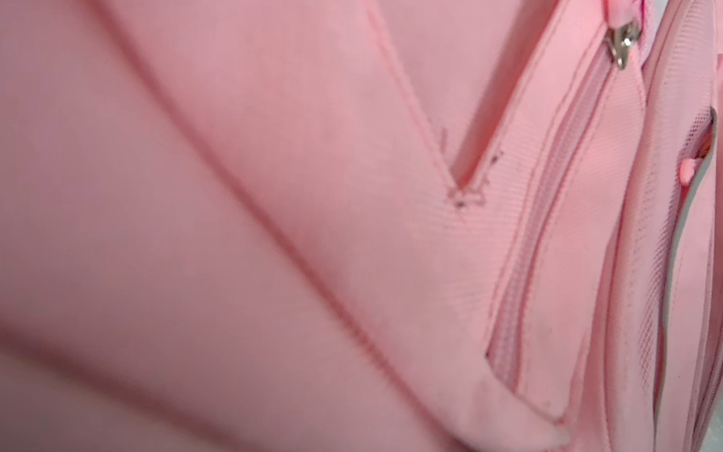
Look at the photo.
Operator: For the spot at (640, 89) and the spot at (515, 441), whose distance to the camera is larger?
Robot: spot at (640, 89)
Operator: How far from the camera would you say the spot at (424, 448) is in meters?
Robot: 0.077
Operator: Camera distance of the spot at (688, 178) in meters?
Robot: 0.158
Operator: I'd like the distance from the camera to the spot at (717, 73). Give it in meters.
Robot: 0.179
